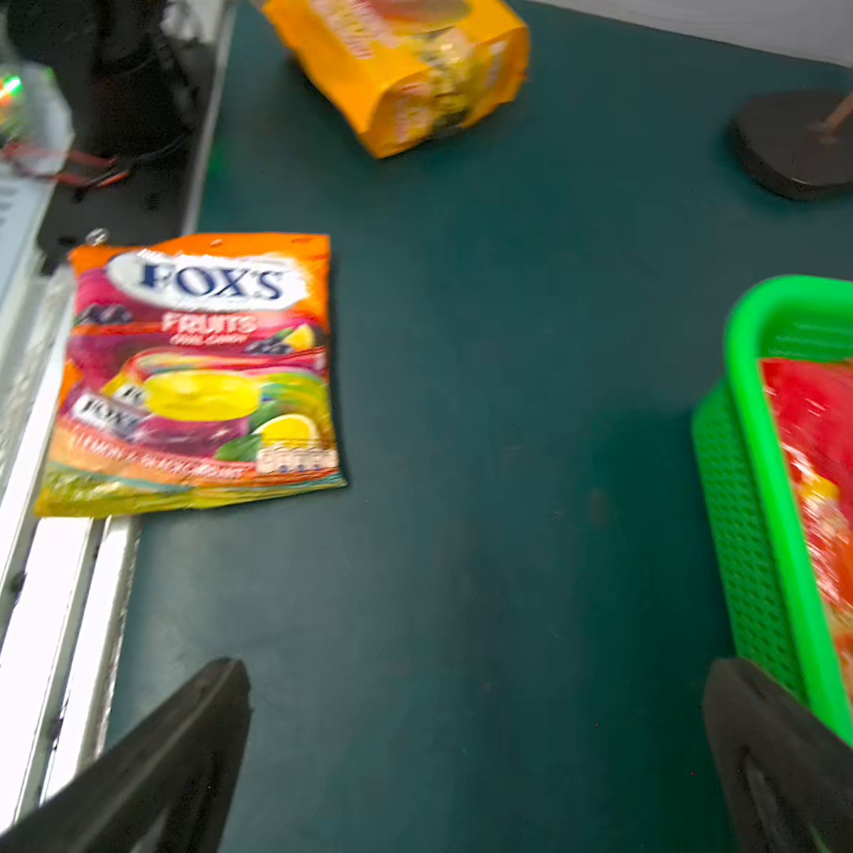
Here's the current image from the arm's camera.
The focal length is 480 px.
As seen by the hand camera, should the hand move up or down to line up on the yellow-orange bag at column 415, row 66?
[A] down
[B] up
B
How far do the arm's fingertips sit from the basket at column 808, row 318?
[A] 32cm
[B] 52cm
A
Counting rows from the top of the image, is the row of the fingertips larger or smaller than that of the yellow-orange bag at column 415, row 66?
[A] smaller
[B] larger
B
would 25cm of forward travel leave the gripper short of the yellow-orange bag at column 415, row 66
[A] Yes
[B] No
A
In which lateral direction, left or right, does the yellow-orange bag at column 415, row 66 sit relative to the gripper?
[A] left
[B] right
A
